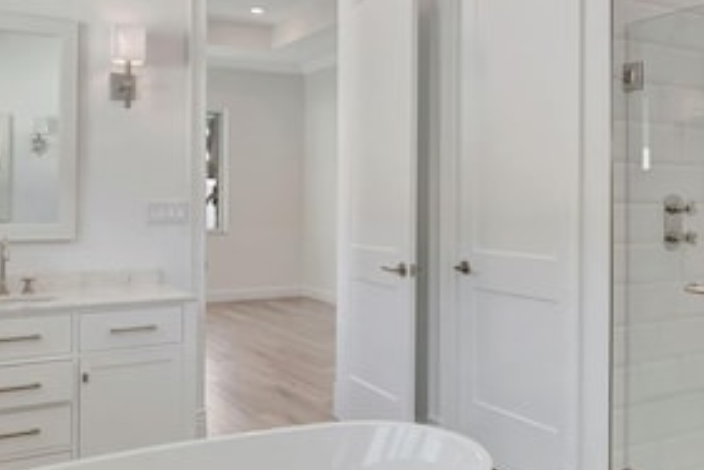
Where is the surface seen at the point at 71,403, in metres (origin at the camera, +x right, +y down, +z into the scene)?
(-1.06, 0.64, 3.01)

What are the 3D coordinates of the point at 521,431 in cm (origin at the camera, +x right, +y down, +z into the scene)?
(69, 79, 311)

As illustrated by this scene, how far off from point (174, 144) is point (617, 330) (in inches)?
83.7

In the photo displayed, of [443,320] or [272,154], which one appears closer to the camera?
[443,320]

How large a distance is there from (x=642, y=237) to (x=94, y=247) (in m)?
2.30

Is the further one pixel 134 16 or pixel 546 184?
pixel 134 16

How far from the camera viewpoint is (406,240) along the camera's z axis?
345 centimetres

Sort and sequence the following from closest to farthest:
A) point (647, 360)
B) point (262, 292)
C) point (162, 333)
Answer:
point (647, 360) → point (162, 333) → point (262, 292)

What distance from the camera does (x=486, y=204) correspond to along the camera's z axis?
3.27 m

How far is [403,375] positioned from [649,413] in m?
1.12

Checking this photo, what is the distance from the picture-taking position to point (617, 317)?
8.63 ft

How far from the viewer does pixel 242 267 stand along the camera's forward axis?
8345 millimetres

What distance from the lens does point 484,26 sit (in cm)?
327

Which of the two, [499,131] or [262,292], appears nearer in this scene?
[499,131]

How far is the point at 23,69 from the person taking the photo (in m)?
3.32

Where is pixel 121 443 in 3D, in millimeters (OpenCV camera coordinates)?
(-896, 818, 3114)

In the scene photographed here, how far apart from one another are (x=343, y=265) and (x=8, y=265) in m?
1.56

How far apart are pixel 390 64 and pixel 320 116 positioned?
4.83 meters

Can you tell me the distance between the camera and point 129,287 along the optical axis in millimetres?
3464

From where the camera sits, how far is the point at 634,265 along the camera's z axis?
2.66 metres

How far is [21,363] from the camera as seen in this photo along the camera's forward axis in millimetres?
2918

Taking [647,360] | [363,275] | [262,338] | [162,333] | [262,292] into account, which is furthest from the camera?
[262,292]

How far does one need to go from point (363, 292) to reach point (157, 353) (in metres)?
1.08
